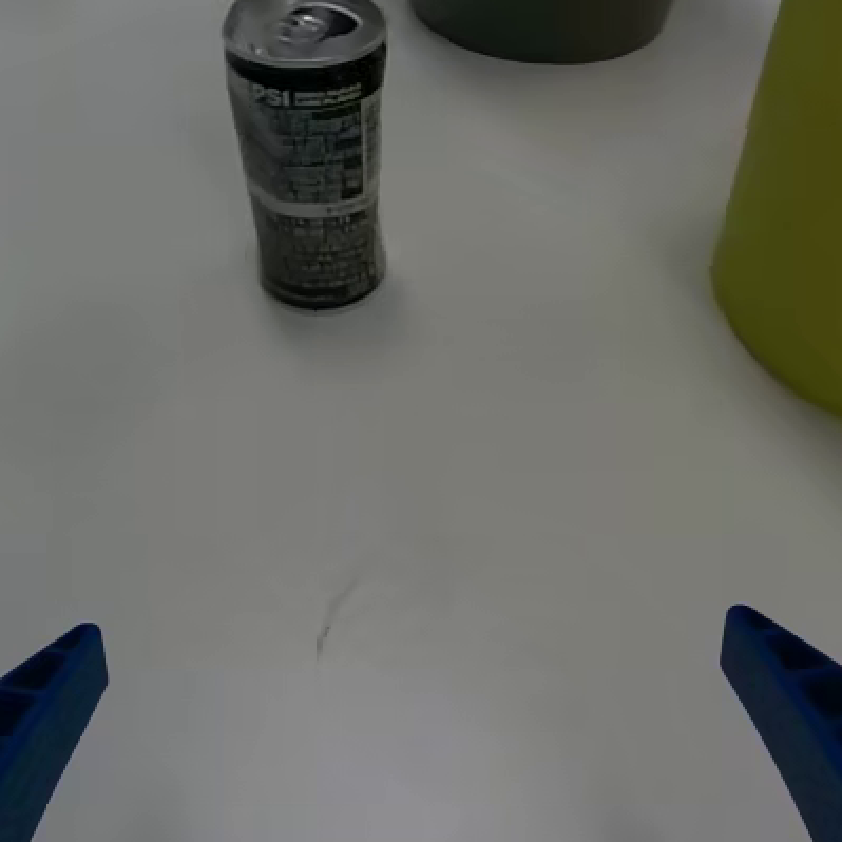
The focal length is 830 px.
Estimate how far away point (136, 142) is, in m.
0.381
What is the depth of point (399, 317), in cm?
31.8
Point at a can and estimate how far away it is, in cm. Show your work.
Location: (309, 148)
Edges: (239, 146), (380, 146)
Apparent span = 380 - 239 = 141 px
Physical span ≈ 4.7 cm
Distance = focal length * physical span / apparent span = 830 * 4.7 / 141 = 27.7 cm
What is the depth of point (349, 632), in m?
0.233
